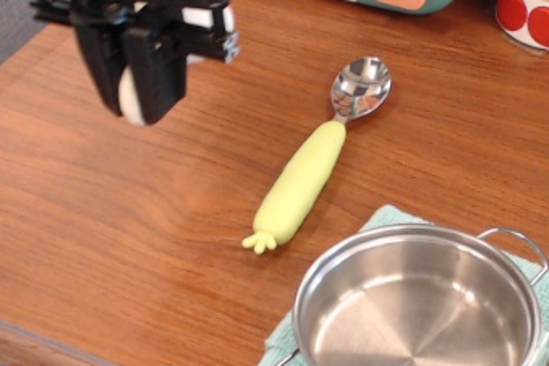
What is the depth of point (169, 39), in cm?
42.7
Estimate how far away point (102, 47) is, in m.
0.44
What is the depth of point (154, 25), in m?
0.42
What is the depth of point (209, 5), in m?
0.41
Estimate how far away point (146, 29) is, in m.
0.42
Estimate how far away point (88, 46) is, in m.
0.44
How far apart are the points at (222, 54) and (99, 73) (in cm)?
6.5
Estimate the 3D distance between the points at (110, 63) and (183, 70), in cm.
3.3
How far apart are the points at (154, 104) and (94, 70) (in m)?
0.03
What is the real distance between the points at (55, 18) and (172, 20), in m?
0.06
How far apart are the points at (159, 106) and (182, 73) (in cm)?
2.3
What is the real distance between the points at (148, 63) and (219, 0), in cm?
4.8
